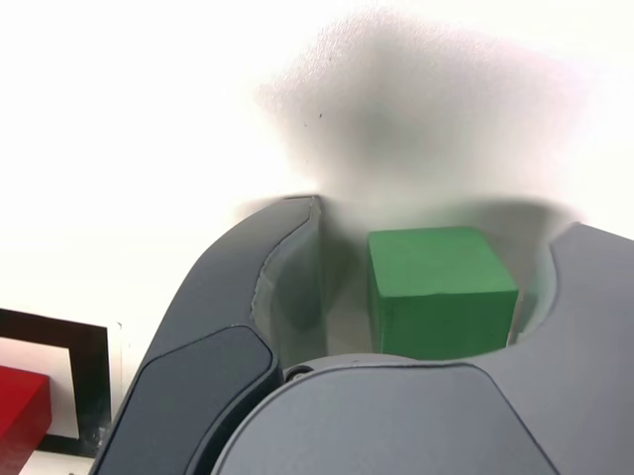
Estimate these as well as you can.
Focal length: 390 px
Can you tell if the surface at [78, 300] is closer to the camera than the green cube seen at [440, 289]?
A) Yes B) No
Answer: B
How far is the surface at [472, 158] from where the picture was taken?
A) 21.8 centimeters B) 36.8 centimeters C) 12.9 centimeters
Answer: C
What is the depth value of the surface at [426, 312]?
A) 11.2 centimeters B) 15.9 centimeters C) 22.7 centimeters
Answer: A
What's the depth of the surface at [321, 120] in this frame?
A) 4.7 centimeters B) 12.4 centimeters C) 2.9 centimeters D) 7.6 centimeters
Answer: B
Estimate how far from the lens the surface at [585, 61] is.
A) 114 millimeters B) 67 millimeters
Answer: A
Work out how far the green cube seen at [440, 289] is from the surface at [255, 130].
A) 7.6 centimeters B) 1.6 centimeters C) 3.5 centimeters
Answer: A
